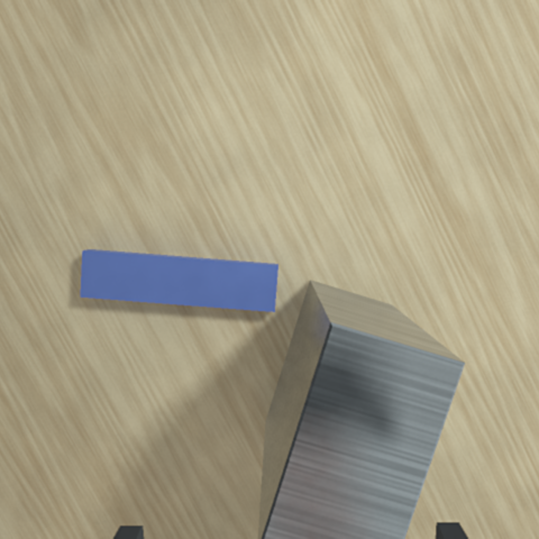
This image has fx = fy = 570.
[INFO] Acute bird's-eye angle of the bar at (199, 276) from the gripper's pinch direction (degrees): 5
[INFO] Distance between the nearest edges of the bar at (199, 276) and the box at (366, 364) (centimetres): 1.2
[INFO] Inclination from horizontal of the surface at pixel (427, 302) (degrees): 0
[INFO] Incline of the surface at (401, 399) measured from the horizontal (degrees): 0
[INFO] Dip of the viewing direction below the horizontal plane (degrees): 84
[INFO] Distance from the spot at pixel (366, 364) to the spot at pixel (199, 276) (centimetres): 11.5
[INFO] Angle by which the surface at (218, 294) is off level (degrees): 0
